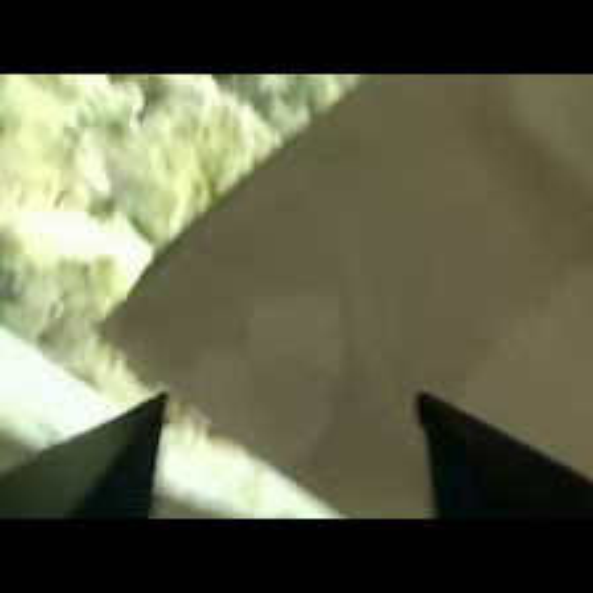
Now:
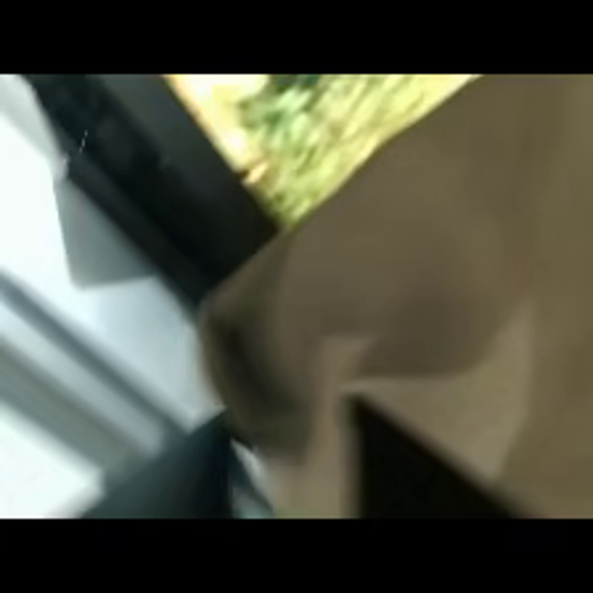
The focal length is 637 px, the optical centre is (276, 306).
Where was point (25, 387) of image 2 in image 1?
out of view
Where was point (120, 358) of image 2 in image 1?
out of view
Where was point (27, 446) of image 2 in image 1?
out of view
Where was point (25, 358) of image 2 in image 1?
out of view
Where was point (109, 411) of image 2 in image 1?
out of view
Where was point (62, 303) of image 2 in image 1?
out of view
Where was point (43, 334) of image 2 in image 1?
out of view
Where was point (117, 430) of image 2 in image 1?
out of view
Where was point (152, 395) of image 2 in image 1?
out of view
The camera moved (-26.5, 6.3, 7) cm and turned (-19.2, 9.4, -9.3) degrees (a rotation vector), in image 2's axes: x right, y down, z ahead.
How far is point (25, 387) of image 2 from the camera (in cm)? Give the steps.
Same point in image 1: out of view, so can't triangulate
Estimated depth ≈ 16.9 cm
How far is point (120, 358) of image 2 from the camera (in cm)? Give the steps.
Same point in image 1: out of view, so can't triangulate
Estimated depth ≈ 17.0 cm
